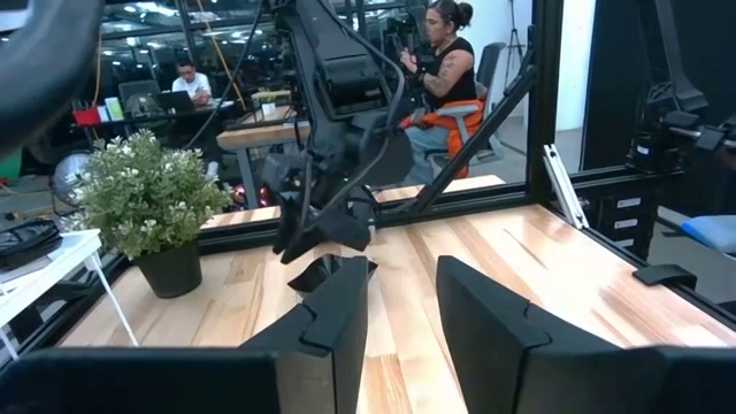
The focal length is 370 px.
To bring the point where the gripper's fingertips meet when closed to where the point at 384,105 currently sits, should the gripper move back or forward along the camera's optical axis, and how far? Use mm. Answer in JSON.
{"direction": "forward", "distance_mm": 296}

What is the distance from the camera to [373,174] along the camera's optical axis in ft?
1.34

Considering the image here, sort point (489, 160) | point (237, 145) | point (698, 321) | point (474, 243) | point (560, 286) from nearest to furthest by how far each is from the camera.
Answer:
point (698, 321) < point (560, 286) < point (474, 243) < point (237, 145) < point (489, 160)

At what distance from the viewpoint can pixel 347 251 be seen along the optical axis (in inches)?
22.61

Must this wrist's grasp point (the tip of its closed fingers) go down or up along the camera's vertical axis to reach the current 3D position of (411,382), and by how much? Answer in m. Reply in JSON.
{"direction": "down", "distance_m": 0.135}

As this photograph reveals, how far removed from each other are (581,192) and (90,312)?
0.78 metres

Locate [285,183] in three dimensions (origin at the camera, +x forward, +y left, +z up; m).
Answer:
(0.421, 0.096, 0.031)

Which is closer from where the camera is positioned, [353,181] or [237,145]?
[353,181]

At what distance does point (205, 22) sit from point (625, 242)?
4.00 meters

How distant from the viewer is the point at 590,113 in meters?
2.68

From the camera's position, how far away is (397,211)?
2.075ft

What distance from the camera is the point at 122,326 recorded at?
463 millimetres

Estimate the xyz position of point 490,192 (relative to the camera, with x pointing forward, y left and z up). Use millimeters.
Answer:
(679, -219, 34)

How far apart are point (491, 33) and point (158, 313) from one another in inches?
149.99

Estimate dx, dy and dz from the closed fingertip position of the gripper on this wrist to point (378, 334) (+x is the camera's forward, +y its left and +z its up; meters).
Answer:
(0.286, 0.001, -0.112)

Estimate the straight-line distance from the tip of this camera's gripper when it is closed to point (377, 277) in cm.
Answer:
39.5

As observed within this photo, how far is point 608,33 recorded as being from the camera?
246.5 cm

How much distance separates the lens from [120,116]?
3.44 meters

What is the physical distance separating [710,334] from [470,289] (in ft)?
1.32

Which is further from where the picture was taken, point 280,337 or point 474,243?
point 474,243

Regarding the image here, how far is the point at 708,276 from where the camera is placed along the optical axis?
1560mm

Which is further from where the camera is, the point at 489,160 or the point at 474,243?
the point at 489,160

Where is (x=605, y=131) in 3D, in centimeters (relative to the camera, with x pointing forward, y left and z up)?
(262.7, -167.3, 56.5)

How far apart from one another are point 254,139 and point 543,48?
1.47 metres

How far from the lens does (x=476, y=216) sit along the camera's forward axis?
0.63 metres

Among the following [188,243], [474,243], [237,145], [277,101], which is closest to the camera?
[188,243]

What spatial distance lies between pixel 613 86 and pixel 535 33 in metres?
2.50
